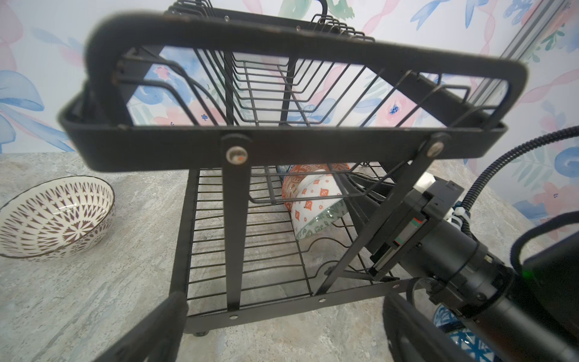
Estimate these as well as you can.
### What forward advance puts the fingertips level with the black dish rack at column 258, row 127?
about 1.7 cm

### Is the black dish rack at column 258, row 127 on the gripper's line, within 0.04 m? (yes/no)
no

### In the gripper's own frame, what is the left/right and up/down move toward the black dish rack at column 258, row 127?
left 0.9 cm and up 7.2 cm

